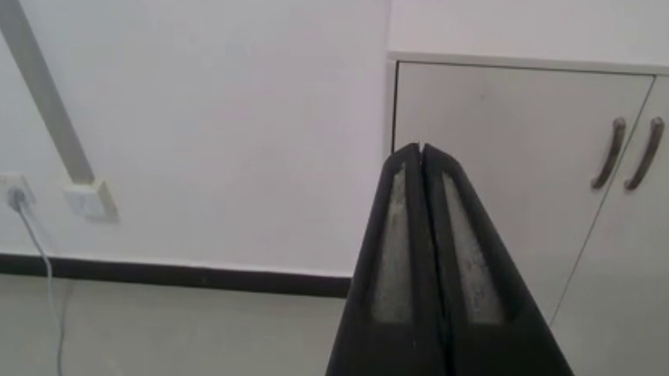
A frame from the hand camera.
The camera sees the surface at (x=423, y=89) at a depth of forty-seven centimetres.
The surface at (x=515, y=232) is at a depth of fifty-nine centimetres.
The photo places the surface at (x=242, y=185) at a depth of ninety-four centimetres.
